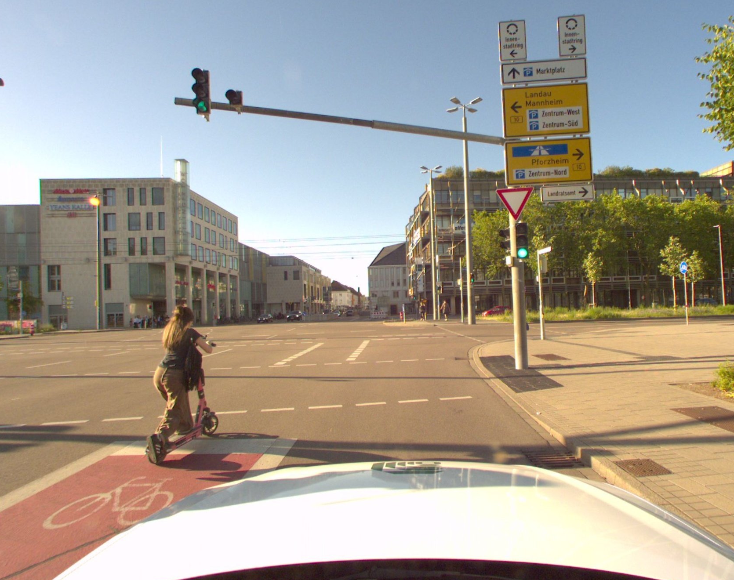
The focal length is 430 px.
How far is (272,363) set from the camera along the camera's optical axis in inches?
465

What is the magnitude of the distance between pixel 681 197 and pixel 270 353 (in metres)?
75.7

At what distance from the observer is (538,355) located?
11.4 meters

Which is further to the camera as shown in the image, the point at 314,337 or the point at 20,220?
the point at 20,220

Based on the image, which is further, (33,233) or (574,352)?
(33,233)

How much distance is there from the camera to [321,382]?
8.41 metres

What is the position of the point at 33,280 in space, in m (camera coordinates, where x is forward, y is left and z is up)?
(63.14, 45.78, 1.12)

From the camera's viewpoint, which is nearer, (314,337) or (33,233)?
(314,337)

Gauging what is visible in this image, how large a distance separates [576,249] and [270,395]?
177 feet

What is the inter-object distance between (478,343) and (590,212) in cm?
4716

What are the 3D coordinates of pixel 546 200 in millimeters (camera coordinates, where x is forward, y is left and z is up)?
(9231, -4029, 1968)

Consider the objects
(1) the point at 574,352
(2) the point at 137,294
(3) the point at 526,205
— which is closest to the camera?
(3) the point at 526,205

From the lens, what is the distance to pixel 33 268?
63201 mm

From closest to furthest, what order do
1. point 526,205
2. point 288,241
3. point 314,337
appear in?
point 526,205 < point 314,337 < point 288,241

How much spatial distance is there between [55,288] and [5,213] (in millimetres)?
12017

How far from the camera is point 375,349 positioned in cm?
1471

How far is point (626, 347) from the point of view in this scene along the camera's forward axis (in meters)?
12.1

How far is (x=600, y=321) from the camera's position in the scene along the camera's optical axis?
85.0 ft

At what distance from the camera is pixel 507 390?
720cm

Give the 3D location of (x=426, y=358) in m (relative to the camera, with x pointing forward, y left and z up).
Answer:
(11.75, -1.72, -1.90)

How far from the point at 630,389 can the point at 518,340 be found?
388 inches

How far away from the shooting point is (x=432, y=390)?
7.46m

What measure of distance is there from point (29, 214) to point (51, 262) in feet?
24.1
